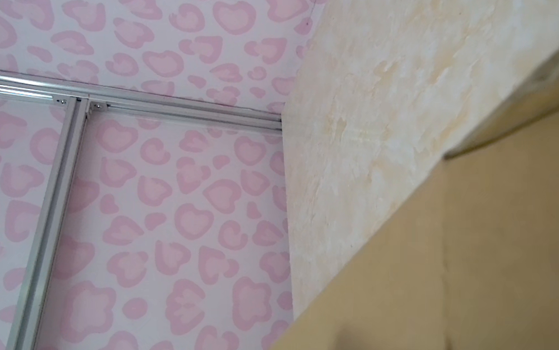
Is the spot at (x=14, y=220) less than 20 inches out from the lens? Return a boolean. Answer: False
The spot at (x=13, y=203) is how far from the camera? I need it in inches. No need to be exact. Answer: 28 inches.
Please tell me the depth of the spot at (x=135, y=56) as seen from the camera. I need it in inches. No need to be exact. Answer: 29 inches.
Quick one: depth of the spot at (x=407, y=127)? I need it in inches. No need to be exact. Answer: 13 inches.
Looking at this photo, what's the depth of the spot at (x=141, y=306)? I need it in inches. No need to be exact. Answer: 27 inches.
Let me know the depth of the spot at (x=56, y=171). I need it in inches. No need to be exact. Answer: 28 inches.
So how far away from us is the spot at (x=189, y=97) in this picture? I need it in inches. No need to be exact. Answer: 33 inches.
